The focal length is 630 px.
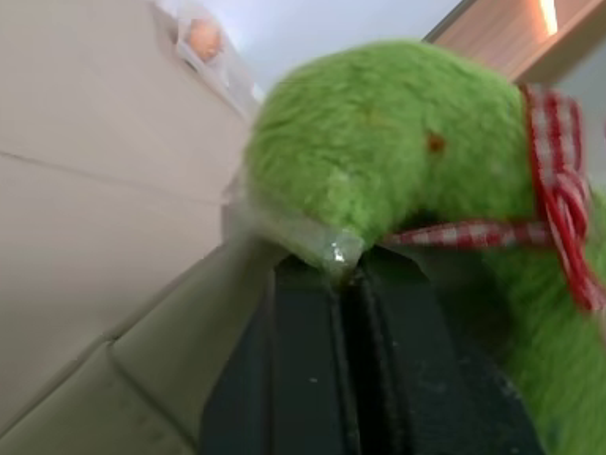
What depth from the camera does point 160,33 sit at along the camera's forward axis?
2.254 feet

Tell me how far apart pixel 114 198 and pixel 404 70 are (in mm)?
268

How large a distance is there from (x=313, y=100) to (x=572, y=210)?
0.041m

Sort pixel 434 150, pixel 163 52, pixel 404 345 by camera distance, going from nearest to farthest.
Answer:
pixel 404 345 < pixel 434 150 < pixel 163 52

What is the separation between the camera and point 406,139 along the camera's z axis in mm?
89

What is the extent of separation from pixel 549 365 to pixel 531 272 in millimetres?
14

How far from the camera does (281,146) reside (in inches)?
3.54

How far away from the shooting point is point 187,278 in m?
0.115

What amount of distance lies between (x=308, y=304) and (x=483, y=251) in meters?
0.033

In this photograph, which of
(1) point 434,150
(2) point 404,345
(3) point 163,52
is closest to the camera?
(2) point 404,345

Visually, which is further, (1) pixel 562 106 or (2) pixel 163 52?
(2) pixel 163 52

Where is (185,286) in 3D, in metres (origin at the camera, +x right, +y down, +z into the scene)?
(-0.022, 0.011, 0.113)

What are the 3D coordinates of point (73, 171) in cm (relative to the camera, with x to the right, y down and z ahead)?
(-12.0, -2.9, 32.2)

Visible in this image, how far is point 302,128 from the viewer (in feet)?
0.291

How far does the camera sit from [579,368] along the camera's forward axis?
8.8 centimetres

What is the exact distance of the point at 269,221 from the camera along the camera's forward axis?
0.300 feet

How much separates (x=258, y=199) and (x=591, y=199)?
0.049 m

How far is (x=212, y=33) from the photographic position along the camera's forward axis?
70.3 cm

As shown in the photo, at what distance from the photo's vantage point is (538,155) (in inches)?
3.67

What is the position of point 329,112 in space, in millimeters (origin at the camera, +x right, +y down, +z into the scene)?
(4, -16, 88)

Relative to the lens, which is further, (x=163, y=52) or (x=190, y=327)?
(x=163, y=52)
